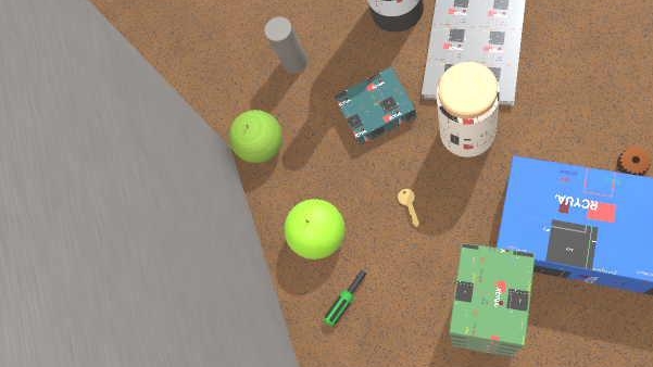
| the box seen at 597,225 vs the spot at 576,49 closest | the box seen at 597,225 |
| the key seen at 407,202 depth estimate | 0.817 m |
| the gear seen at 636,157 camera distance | 0.763 m |
